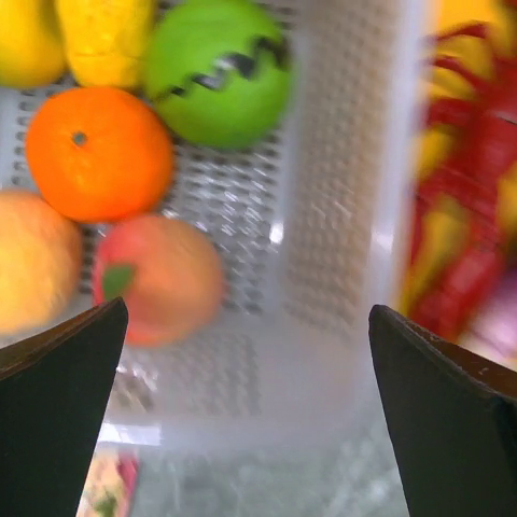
Would a gripper entering from the right border of the photo reach the peach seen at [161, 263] sooner than one entering from the left border? Answer: no
If the robot turned its wrist camera as little as possible so that the peach ended up dead centre, would it turn left or right? Answer: left
